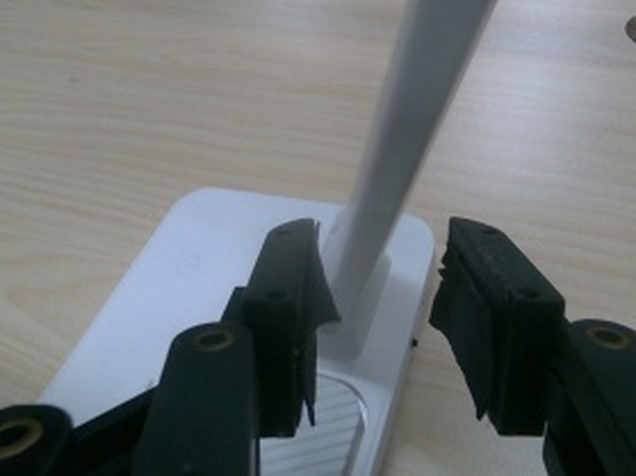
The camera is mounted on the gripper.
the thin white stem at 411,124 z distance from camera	4 inches
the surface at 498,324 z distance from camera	3 inches
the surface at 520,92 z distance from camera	10 inches
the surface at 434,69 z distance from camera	3 inches
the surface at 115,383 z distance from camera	7 inches
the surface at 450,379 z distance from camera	7 inches
